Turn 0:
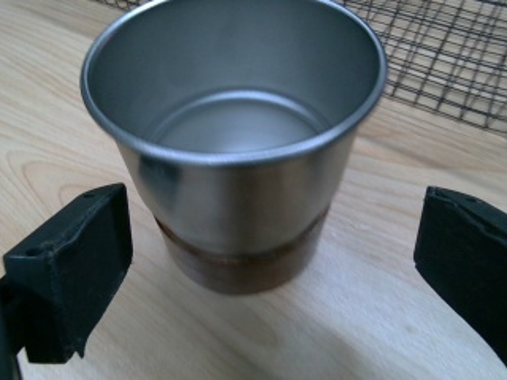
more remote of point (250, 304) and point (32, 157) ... point (32, 157)
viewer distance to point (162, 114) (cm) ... 12.6
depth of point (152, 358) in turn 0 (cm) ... 12.2
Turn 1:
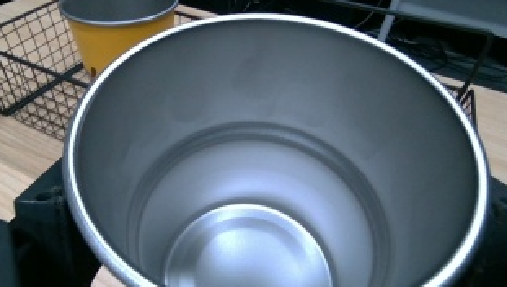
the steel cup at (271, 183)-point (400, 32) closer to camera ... steel cup at (271, 183)
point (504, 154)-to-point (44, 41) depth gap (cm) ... 7.1
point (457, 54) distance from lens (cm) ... 184.2
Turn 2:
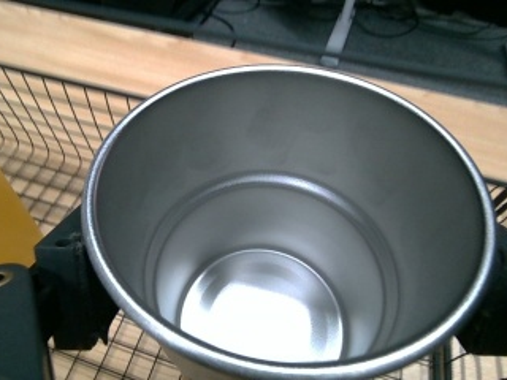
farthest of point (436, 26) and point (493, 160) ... point (436, 26)
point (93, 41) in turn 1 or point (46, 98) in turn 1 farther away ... point (46, 98) in turn 1
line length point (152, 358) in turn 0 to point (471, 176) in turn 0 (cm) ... 16.5
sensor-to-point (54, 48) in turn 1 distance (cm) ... 40.7
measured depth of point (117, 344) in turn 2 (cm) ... 17.1
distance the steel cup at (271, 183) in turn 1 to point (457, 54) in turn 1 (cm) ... 205.1
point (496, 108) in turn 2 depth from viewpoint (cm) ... 29.9
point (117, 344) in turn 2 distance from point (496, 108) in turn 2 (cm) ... 33.8
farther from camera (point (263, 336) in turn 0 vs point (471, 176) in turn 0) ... point (471, 176) in turn 0
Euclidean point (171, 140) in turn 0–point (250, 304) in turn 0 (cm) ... 7.0
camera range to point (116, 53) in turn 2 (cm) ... 31.9
